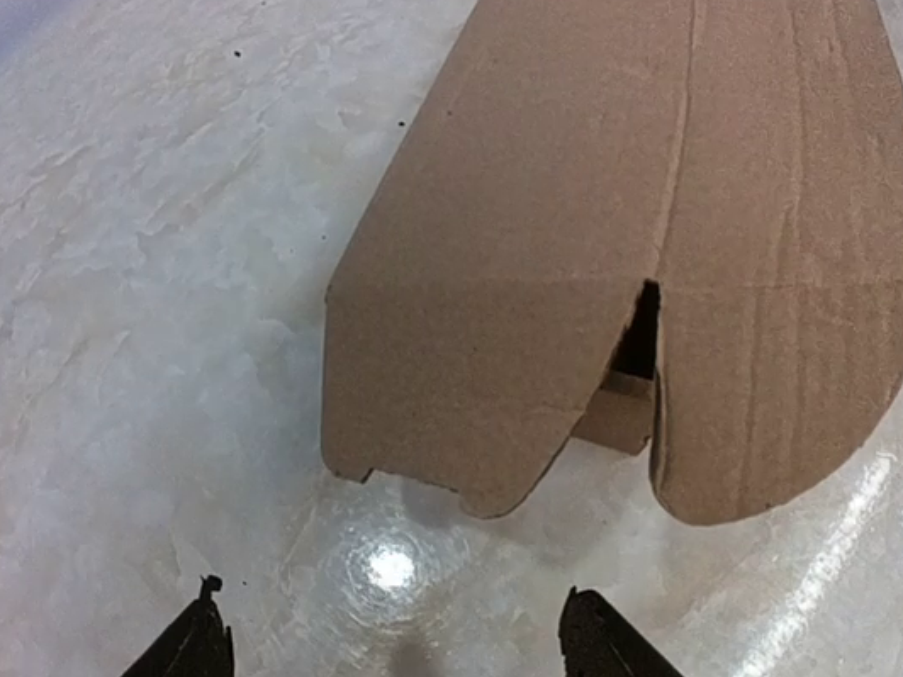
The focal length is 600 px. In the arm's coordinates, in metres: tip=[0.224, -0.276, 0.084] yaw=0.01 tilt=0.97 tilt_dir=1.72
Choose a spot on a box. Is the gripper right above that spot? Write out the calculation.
Box: pixel (640, 243)
Where the gripper would land: (445, 625)
Error right in the image ~ 0.051 m
Error up in the image ~ 0.062 m
Image right, in the arm's axes = (cos(yaw), sin(yaw)) = (cos(0.01), sin(0.01)) = (1.000, 0.010)
Image up, in the arm's axes = (-sin(yaw), cos(yaw)) = (-0.010, 1.000)
Move = error right * image right + error up * image up = 0.051 * (1.000, 0.010) + 0.062 * (-0.010, 1.000) = (0.050, 0.063) m
Target = tip + move = (0.224, -0.276) + (0.050, 0.063) = (0.274, -0.213) m
Length of the move = sqrt(0.050**2 + 0.063**2) = 0.080 m
Lined up (within 0.02 m)? 0.080 >= 0.02, so no
